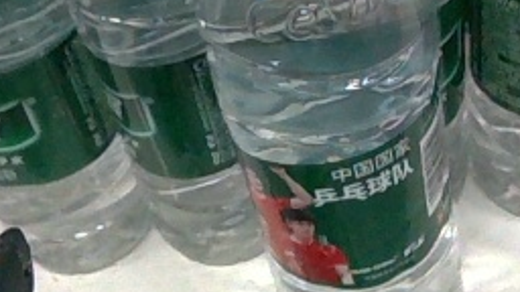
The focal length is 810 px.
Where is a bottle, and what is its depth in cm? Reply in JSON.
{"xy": [317, 11], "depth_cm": 18.5}
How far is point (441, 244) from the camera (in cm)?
24.6
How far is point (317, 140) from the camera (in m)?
0.199
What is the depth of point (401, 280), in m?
0.236
